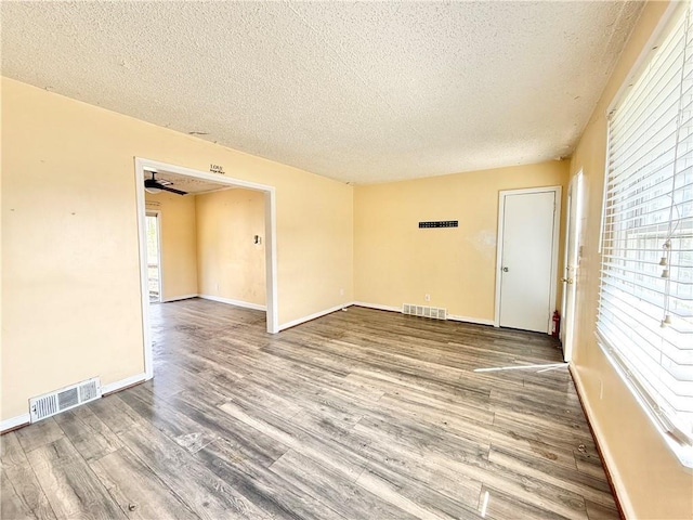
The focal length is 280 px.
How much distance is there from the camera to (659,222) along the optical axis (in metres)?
1.17

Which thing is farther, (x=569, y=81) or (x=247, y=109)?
(x=247, y=109)

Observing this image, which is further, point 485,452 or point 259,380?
point 259,380

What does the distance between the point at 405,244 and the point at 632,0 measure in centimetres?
407

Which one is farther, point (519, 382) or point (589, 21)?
point (519, 382)

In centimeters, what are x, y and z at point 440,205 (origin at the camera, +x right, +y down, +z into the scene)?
(166, -97, 488)

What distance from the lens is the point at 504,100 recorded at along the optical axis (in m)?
2.25

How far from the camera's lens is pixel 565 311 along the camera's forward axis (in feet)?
11.2

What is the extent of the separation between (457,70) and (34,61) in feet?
9.15

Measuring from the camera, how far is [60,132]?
7.34 ft

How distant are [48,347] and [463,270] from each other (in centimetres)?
509

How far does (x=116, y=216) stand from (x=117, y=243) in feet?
0.83

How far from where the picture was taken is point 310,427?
2096mm

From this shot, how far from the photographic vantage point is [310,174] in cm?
480

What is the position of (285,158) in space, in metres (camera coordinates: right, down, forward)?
(-0.87, -1.45, 3.94)

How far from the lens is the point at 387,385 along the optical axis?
106 inches

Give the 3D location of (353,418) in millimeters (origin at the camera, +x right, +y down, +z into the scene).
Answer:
(56, 1264, 2197)

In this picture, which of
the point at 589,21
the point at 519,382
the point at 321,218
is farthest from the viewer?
the point at 321,218

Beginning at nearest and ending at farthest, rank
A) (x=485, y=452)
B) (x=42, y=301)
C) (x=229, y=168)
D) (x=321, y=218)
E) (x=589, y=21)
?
(x=589, y=21) → (x=485, y=452) → (x=42, y=301) → (x=229, y=168) → (x=321, y=218)

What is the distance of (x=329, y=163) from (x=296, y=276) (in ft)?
6.21

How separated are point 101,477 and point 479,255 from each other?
487cm

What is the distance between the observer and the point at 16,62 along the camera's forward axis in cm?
181

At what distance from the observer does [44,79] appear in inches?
78.9
